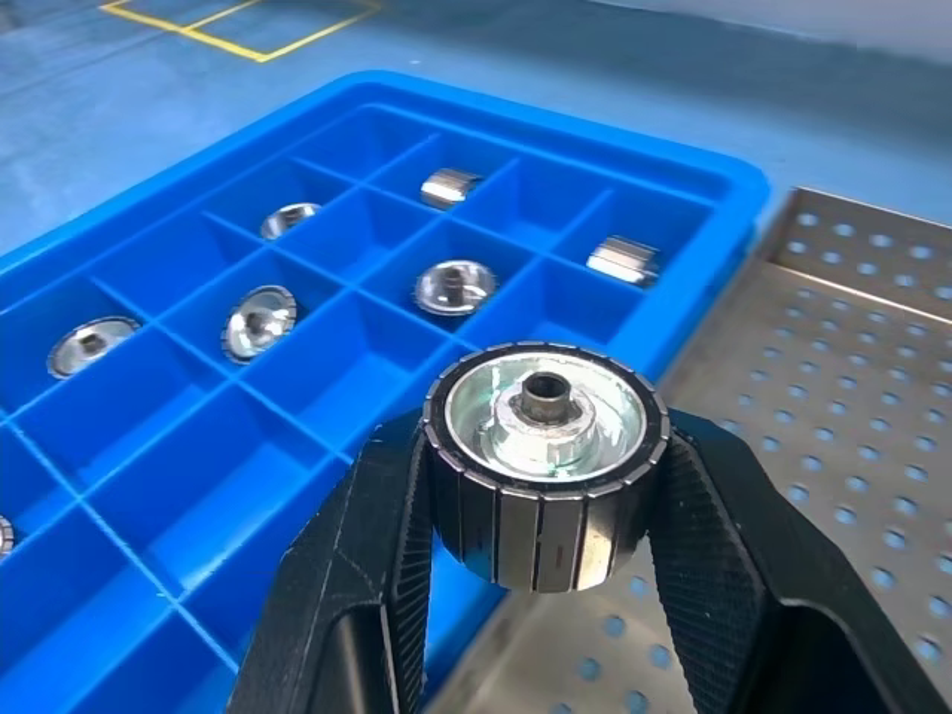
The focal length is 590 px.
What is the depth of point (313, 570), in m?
0.061
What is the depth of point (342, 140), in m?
0.344
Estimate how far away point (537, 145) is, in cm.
29.3
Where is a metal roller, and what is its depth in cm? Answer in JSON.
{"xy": [546, 435], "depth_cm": 8.1}
